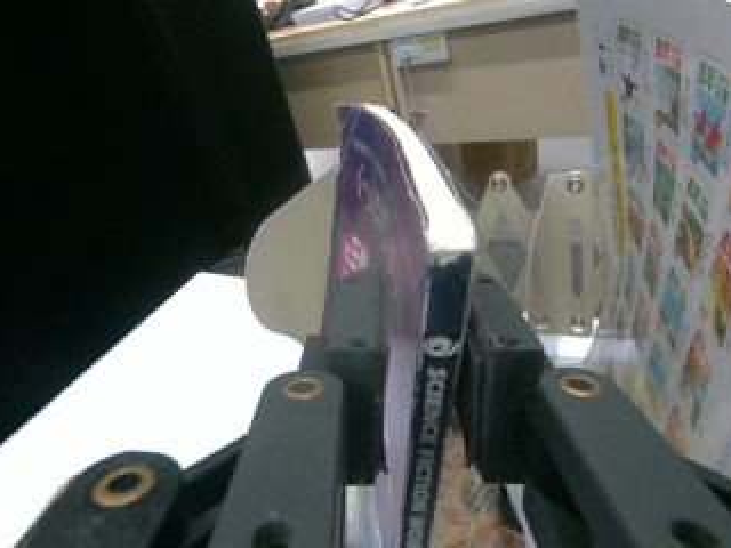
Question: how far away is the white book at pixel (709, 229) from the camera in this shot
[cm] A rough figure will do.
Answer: It's 15cm away.

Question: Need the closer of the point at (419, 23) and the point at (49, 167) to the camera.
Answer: I'd say the point at (49, 167).

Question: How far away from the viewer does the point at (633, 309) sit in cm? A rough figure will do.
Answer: Somewhere near 24cm.

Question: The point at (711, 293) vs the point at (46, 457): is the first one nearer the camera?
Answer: yes

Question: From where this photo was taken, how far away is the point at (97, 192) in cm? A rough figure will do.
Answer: The point at (97, 192) sits about 131cm away.

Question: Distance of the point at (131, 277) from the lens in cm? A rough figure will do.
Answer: Maybe 142cm.

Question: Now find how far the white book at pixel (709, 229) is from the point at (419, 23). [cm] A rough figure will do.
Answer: That's roughly 146cm.

